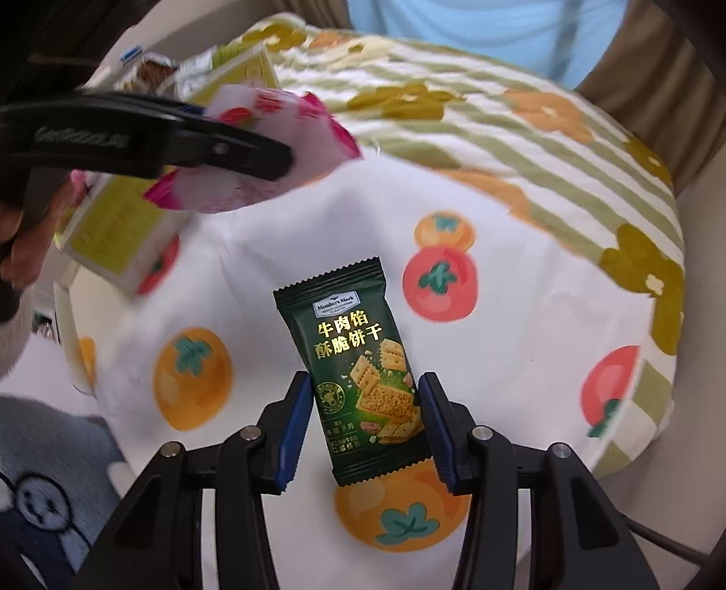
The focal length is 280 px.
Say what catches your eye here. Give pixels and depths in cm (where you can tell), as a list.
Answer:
- grey patterned rug (41, 477)
- dark green cracker packet (359, 372): 12.0 cm
- box (118, 227)

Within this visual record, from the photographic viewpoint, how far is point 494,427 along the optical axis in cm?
16.0

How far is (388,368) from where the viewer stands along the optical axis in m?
0.120

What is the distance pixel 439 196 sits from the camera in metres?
0.231

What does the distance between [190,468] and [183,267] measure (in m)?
0.240

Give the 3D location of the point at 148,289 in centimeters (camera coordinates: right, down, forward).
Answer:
(-24.0, -2.2, 24.2)

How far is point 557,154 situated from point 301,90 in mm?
752

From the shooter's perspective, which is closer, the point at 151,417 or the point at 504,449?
the point at 504,449

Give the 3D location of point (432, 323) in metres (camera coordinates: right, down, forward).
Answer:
(0.048, 0.011, 0.191)

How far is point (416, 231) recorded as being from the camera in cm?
21.9

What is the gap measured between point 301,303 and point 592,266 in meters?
0.241

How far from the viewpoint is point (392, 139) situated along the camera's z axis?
495 millimetres

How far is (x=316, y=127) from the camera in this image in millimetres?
101

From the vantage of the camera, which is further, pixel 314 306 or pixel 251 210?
pixel 251 210

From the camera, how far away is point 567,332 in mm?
171

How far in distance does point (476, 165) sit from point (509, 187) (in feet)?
0.253

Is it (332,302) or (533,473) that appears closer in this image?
(533,473)

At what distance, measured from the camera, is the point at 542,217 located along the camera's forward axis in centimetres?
41.0
